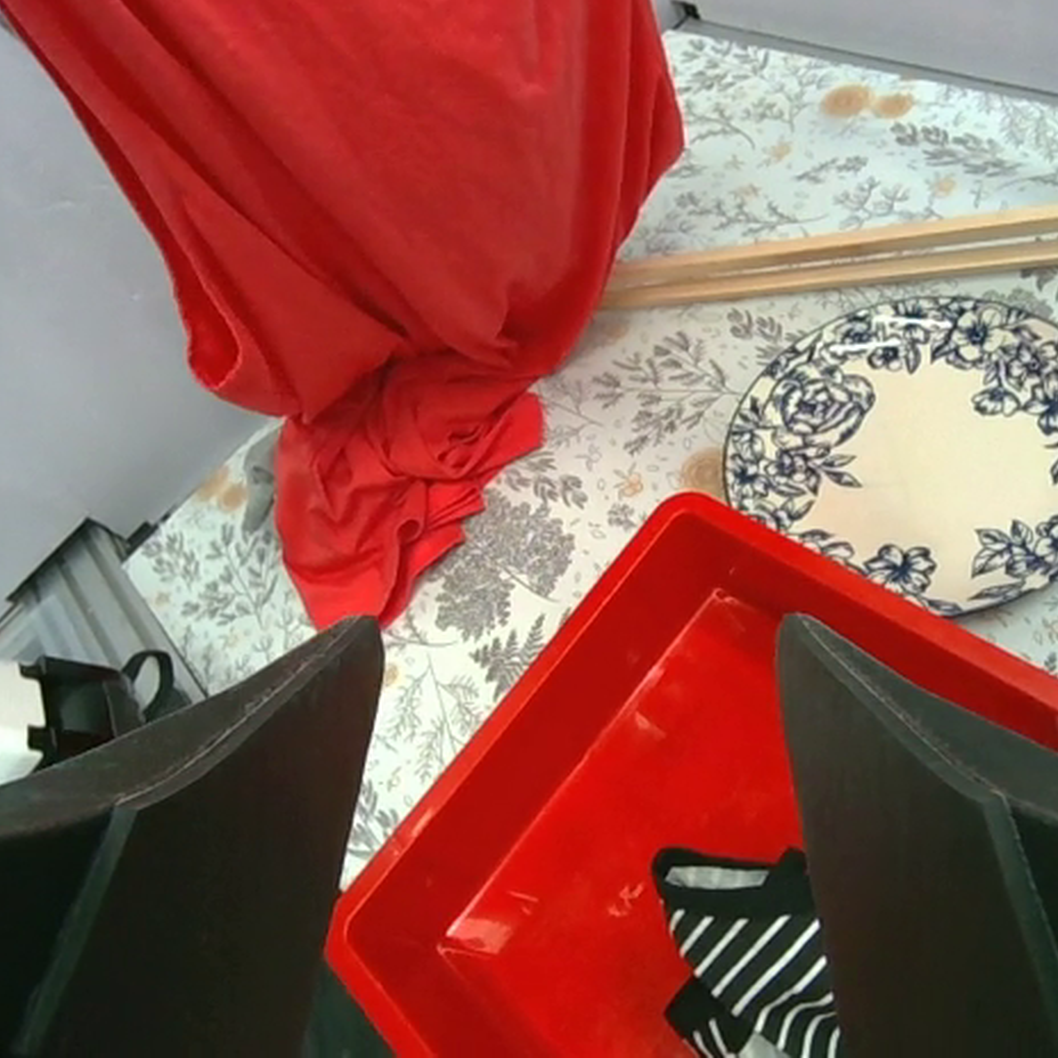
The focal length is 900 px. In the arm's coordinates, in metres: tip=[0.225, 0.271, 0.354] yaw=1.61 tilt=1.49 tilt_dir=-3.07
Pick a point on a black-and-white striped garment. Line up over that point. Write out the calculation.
Black-and-white striped garment: pixel (744, 920)
Going straight down, the gripper lands at: (854, 955)
Error right in the picture ~ -0.026 m
Error up in the picture ~ -0.002 m
Picture right, in the arm's axes = (cos(yaw), sin(yaw)) = (cos(1.61), sin(1.61)) = (-0.039, 0.999)
Picture up, in the arm's axes = (-sin(yaw), cos(yaw)) = (-0.999, -0.039)
Move = error right * picture right + error up * picture up = -0.026 * (-0.039, 0.999) + (-0.002) * (-0.999, -0.039) = (0.003, -0.026) m
New position = tip + move = (0.225, 0.271) + (0.003, -0.026) = (0.228, 0.245) m
Distance to move = sqrt(0.003**2 + (-0.026)**2) = 0.026 m
Lined up before moving (within 0.02 m)? 0.026 >= 0.02, so no
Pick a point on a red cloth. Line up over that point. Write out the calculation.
Red cloth: pixel (388, 167)
Going straight down, the gripper lands at: (854, 955)
Error right in the picture ~ -0.143 m
Error up in the picture ~ 0.337 m
Picture right, in the arm's axes = (cos(yaw), sin(yaw)) = (cos(1.61), sin(1.61)) = (-0.039, 0.999)
Picture up, in the arm's axes = (-sin(yaw), cos(yaw)) = (-0.999, -0.039)
Move = error right * picture right + error up * picture up = -0.143 * (-0.039, 0.999) + 0.337 * (-0.999, -0.039) = (-0.331, -0.156) m
New position = tip + move = (0.225, 0.271) + (-0.331, -0.156) = (-0.106, 0.115) m
Distance to move = sqrt((-0.331)**2 + (-0.156)**2) = 0.366 m
Lined up before moving (within 0.02 m)? 0.366 >= 0.02, so no
